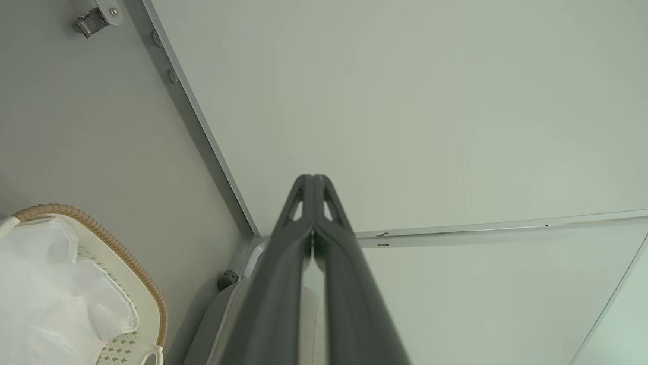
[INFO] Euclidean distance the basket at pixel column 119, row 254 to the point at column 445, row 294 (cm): 103.9
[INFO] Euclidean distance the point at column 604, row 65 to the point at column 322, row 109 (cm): 56.1
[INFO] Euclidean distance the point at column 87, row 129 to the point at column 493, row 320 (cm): 140.4
